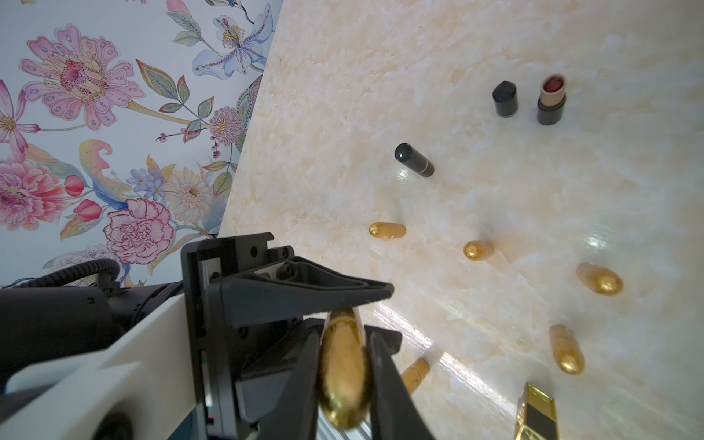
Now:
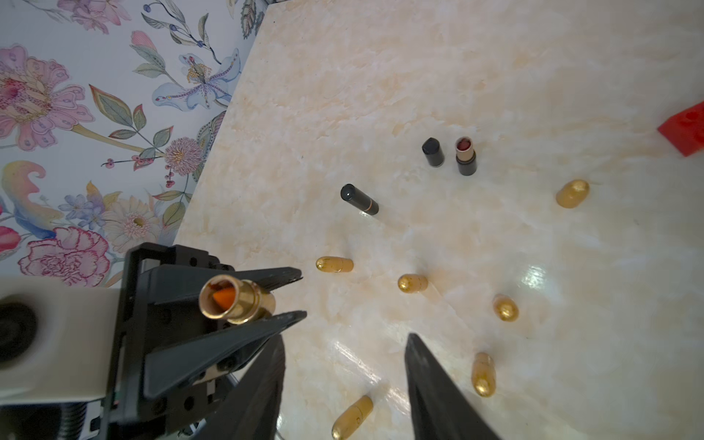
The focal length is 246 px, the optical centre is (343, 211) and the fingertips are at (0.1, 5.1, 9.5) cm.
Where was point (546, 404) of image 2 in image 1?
[641, 384]
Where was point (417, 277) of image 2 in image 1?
[483, 243]
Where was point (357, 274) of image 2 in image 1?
[410, 240]
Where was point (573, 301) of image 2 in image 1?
[687, 272]
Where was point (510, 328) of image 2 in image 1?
[600, 301]
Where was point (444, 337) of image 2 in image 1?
[513, 307]
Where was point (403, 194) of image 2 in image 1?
[464, 152]
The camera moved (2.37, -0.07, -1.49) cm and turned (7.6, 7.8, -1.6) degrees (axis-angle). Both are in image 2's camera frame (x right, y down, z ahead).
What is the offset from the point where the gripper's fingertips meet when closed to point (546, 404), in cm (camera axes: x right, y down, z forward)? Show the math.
In image 1: (641, 384)
Lens distortion: small
Without the rotation = (641, 384) rotated by (-7.6, -7.8, 1.6) degrees = (589, 415)
Parallax in x = 589 - 546 = 43 px
Pixels from centre = 589 - 343 = 246 px
Depth = (focal length · move right - pixels from centre · move ahead) / parallax = (246 · 2.37 - 246 · (-1.49)) / 43 = (583.02 - (-366.54)) / 43 = 949.56 / 43 = 22.1 cm
Right of the camera ≈ 18.2 cm
Down from the camera ≈ 16.2 cm
Offset = (right, down, depth) - fingertips = (18.2, 16.2, 22.1) - (0.1, 5.1, 9.5) = (18.1, 11.1, 12.6) cm
Between the fingers? no
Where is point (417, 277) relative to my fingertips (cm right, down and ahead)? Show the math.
In image 1: (483, 243)
Lens distortion: small
Without the rotation = (483, 243) rotated by (-7.6, -7.8, 1.6) degrees = (443, 277)
Parallax in x = 443 - 417 = 26 px
Pixels from centre = 443 - 343 = 100 px
Depth = (focal length · move right - pixels from centre · move ahead) / parallax = (246 · 2.37 - 100 · (-1.49)) / 26 = (583.02 - (-149)) / 26 = 732.02 / 26 = 28.2 cm
Right of the camera ≈ 8.5 cm
Down from the camera ≈ 7.0 cm
Offset = (right, down, depth) - fingertips = (8.5, 7.0, 28.2) - (0.1, 5.1, 9.5) = (8.4, 1.9, 18.7) cm
Between the fingers? no
